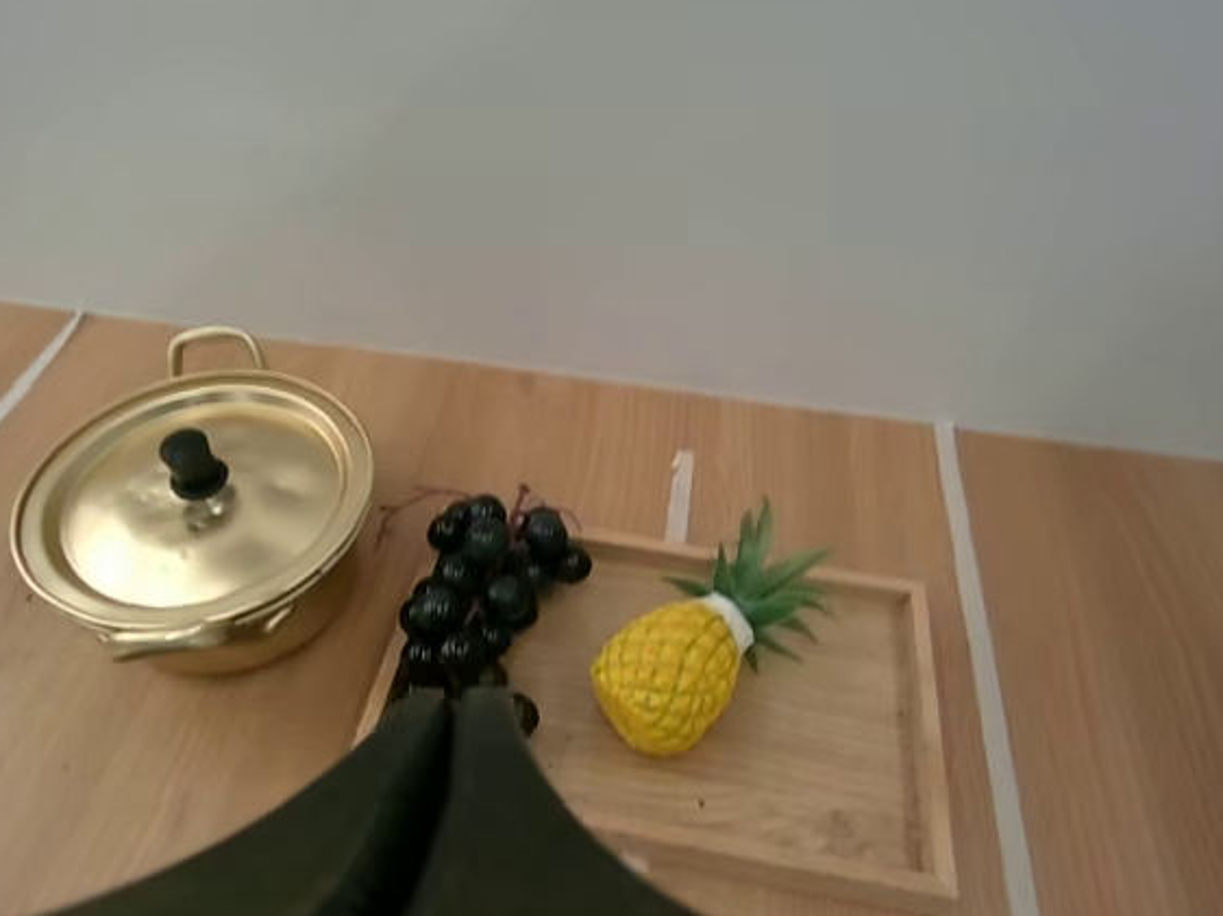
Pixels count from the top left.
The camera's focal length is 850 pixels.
1. How far does the camera sit from the gold pot at 192,523? Roughly is fine.
40 cm
2. How far into the scene is the pineapple at 666,669, counting from the camera? Roughly is fine.
36 cm
3. Next, the distance between the gold pot at 192,523 and the wooden tray at 812,793. Roughly is fine.
31 cm
4. Ignore everything else; how wide is the gold pot at 192,523? Roughly is fine.
17 cm
5. Estimate the camera's range to the wooden tray at 812,793. Roughly is fine.
38 cm
